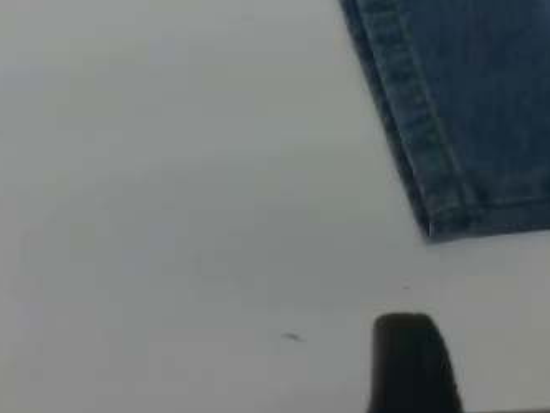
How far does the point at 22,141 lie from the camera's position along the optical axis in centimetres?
44.0

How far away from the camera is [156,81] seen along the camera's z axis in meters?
0.441

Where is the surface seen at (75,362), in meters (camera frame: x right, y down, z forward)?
(-0.081, 0.064, 0.416)

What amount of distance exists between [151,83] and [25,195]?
72 millimetres

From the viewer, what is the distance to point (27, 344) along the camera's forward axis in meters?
0.419

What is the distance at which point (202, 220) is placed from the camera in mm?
426

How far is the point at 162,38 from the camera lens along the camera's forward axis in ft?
1.462

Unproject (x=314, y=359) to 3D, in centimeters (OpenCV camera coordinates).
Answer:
(1.6, 6.1, 40.9)

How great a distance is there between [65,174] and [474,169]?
0.174 m

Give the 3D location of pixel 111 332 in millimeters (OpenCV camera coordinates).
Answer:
(-67, 52, 418)

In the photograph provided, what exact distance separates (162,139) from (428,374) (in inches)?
13.20

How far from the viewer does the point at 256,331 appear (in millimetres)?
414

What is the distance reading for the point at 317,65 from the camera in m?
0.438

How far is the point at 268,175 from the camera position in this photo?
430mm

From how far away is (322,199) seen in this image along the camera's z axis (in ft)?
1.399

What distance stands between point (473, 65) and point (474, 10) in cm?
2.6

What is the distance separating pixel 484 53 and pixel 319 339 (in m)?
0.141

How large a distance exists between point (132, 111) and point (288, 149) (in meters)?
0.070
